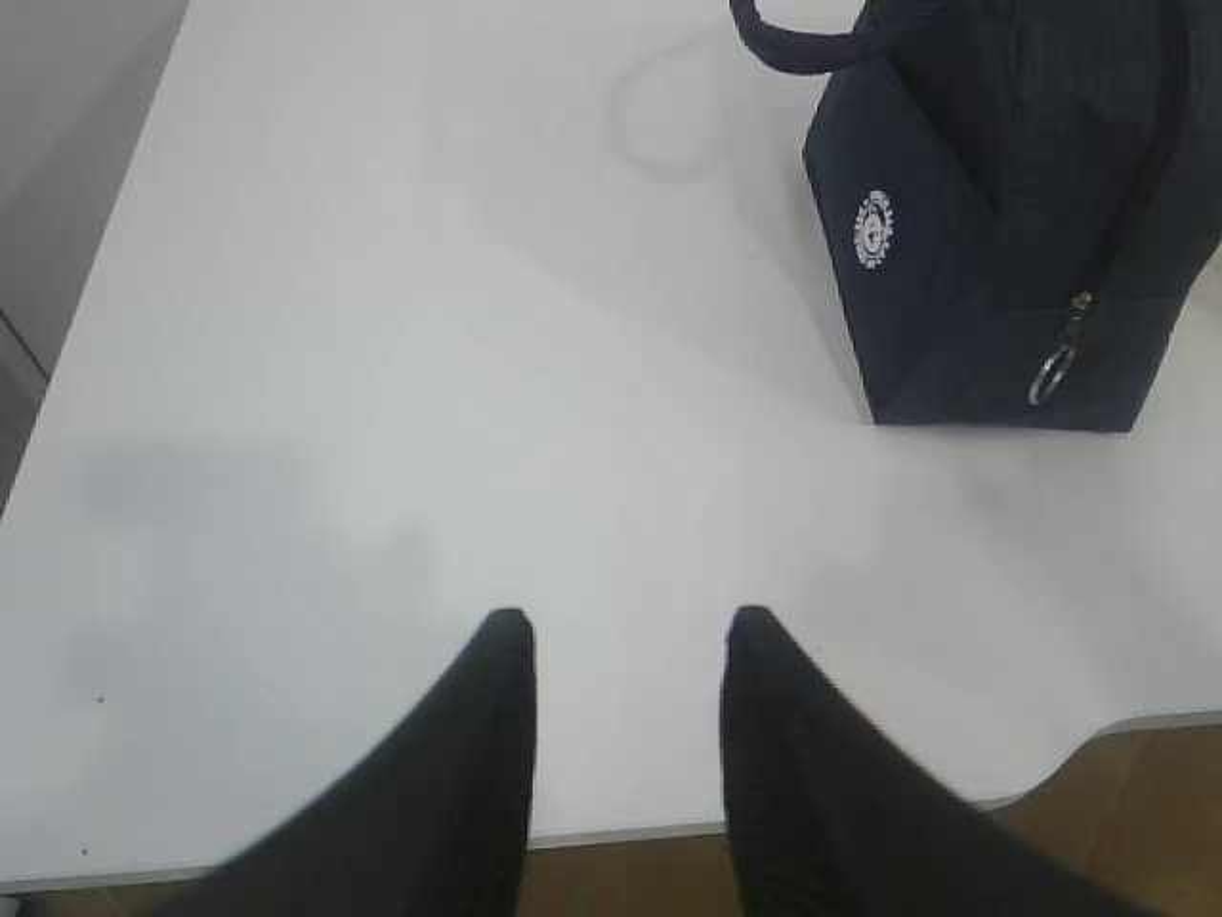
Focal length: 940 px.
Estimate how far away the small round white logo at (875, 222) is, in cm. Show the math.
True span ≈ 3.4 cm
Endpoints: (865, 265), (883, 191)
Span in the image = √((883 − 865)² + (265 − 191)²) = 76 px
Distance from the camera = focal length × true span ÷ span in the image = 940 × 3.4 ÷ 76 = 42.1 cm
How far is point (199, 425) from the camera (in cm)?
42.7
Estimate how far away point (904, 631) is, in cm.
37.4
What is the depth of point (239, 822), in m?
0.325
